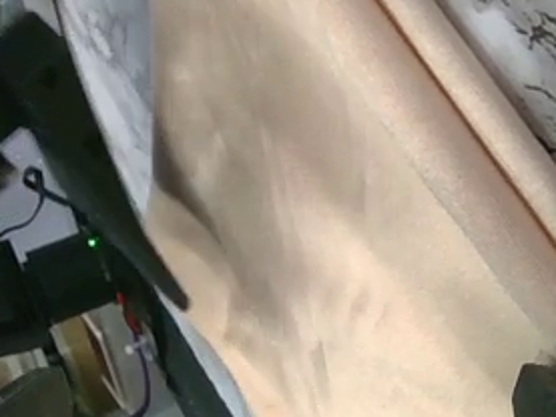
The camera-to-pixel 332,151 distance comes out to 19.5 centimeters.
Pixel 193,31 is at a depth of 24.0 centimeters.
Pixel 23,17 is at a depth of 24.5 centimeters.
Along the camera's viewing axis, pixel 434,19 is 14.0 centimeters out.
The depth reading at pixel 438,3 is 14.1 centimeters.
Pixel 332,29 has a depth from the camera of 15.7 centimeters.
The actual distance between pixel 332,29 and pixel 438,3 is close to 2.4 centimeters.
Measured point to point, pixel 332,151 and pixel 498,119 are 6.8 centimeters apart.
